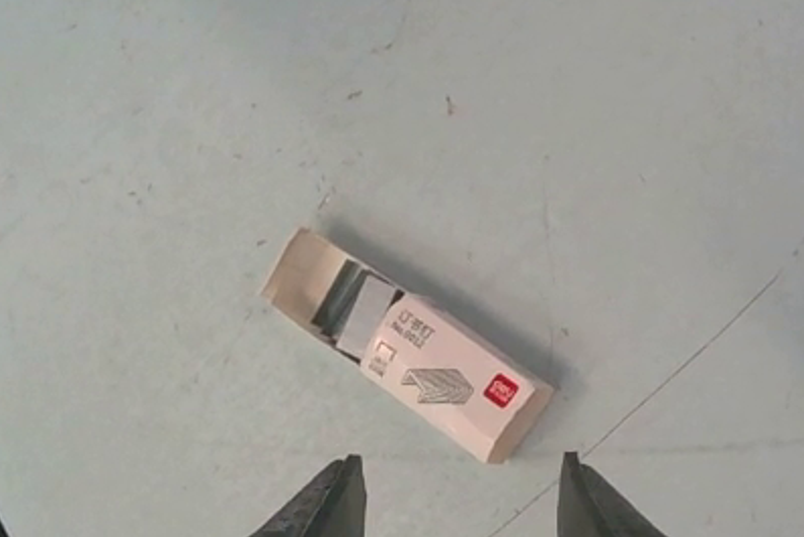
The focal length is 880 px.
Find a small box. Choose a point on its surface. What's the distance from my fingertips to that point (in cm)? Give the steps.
Where the fingertips would meet: pixel (457, 478), depth ≈ 14.9 cm
Small box: pixel (408, 347), depth ≈ 27.4 cm
Forward = object depth - fingertip depth = 27.4 - 14.9 = 12.5 cm
Right of the fingertips ≈ -1.7 cm
Down from the fingertips ≈ -2.7 cm
Straight-line distance = √(forward² + right² + down²) = √(12.5² + (-1.7)² + (-2.7)²) = 12.9 cm
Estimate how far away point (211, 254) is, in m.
0.33
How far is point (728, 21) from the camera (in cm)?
26.9
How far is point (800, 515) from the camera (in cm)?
24.8
